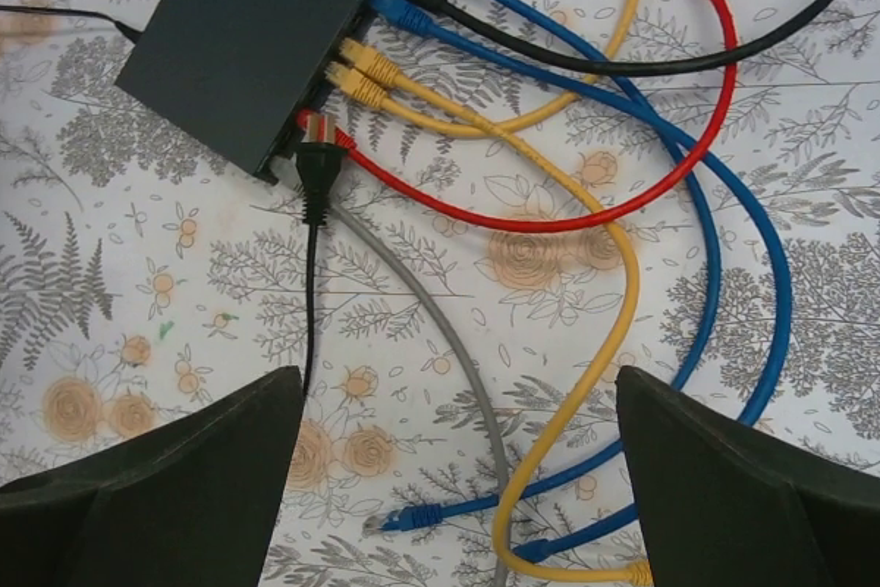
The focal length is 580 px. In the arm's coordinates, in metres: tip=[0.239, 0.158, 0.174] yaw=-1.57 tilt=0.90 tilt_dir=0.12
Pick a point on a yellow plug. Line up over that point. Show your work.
Yellow plug: at (363, 57)
Spot straight below the gripper: (507, 348)
Offset right in the image: about -0.074 m
Offset up in the image: about 0.153 m
Image right, in the arm's axes = (cos(yaw), sin(yaw)) = (cos(-1.57), sin(-1.57)) = (0.001, -1.000)
Image up, in the arm's axes = (-sin(yaw), cos(yaw)) = (1.000, 0.001)
Move = offset right * image right + offset up * image up = -0.074 * (0.001, -1.000) + 0.153 * (1.000, 0.001) = (0.153, 0.074) m
Goal = tip + move = (0.239, 0.158) + (0.153, 0.074) = (0.392, 0.232) m
Length of the move = sqrt(0.153^2 + 0.074^2) = 0.170 m
Already lined up (within 0.02 m)? 0.170 >= 0.02, so no
